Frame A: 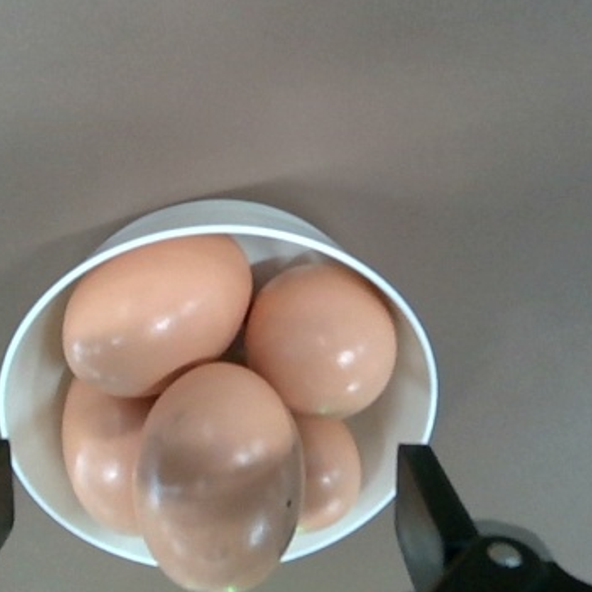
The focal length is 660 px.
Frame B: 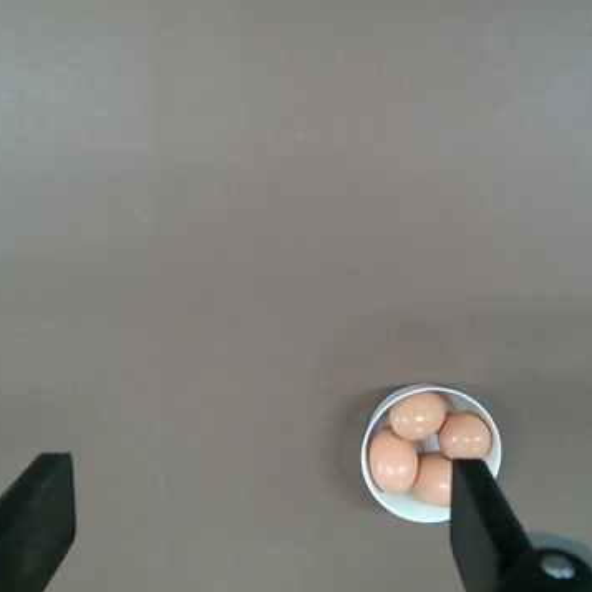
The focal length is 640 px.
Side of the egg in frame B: right.
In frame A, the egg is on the left.
